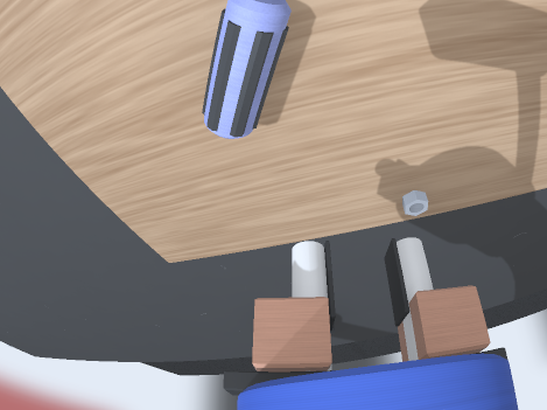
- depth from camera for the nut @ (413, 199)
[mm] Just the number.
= 212
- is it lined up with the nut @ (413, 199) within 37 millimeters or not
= no
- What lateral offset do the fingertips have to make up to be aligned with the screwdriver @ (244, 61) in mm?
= left 42
